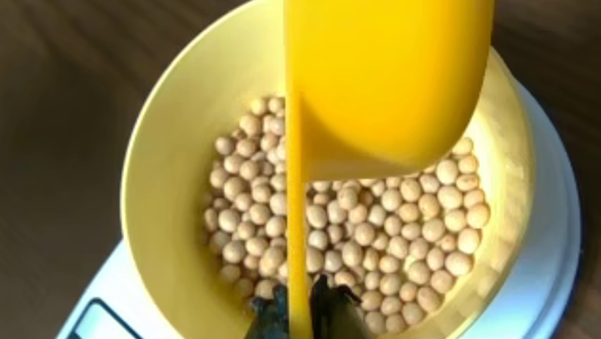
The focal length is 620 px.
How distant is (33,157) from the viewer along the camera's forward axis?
0.314 meters

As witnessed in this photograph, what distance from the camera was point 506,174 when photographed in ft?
0.567

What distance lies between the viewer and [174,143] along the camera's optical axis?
203 mm

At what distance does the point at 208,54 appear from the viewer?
0.201 metres

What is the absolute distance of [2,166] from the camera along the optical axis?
0.318m

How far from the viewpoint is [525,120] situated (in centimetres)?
15.7

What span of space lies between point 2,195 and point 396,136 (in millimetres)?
272

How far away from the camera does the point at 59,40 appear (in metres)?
0.336

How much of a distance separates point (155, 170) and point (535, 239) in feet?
0.396

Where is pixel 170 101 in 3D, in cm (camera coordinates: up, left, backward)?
(2.2, 4.3, -20.0)

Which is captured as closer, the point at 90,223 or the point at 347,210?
the point at 347,210

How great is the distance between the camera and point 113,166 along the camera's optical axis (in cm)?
29.7

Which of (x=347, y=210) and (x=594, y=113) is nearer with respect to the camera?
(x=347, y=210)

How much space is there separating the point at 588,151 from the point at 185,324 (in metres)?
0.160

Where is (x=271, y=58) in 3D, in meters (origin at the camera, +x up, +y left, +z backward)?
(0.038, 0.010, -0.209)

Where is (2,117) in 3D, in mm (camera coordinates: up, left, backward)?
(29, 162, -330)

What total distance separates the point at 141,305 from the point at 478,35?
187 millimetres

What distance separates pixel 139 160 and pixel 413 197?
8.8 cm

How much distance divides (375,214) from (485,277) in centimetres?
4.6

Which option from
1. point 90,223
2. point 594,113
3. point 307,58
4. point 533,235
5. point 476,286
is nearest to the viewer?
point 307,58

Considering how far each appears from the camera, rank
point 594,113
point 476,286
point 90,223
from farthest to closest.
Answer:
point 90,223, point 594,113, point 476,286

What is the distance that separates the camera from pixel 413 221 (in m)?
0.199

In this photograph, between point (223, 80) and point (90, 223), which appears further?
point (90, 223)
